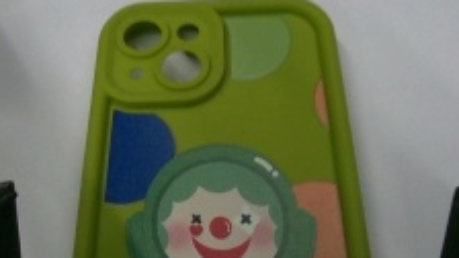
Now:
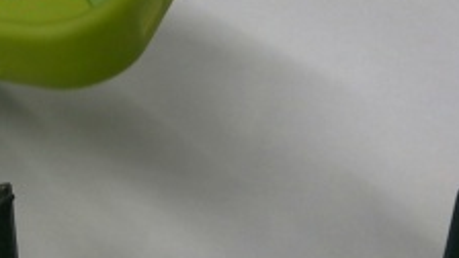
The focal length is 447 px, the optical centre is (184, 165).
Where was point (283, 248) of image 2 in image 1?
out of view
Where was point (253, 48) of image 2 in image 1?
out of view
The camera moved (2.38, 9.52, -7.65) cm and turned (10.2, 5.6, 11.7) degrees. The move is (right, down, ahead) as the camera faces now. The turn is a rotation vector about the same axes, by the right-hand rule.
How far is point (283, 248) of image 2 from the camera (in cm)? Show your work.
Match in image 1: out of view, so can't triangulate
Estimated depth ~ 14.0 cm
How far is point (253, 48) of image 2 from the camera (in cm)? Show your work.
Match in image 1: out of view, so can't triangulate
Estimated depth ~ 19.0 cm
